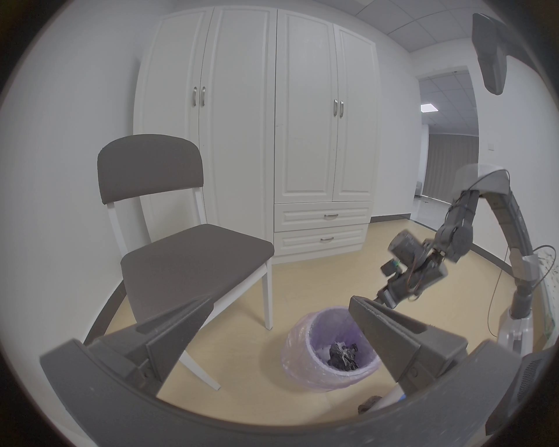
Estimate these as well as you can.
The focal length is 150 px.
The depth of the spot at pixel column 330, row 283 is 34.6 in.
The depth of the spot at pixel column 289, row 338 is 14.8 in.
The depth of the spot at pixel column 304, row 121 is 29.5 in.
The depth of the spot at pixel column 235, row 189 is 31.7 in.
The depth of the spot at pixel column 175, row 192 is 28.3 in.
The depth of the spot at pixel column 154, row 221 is 28.8 in.
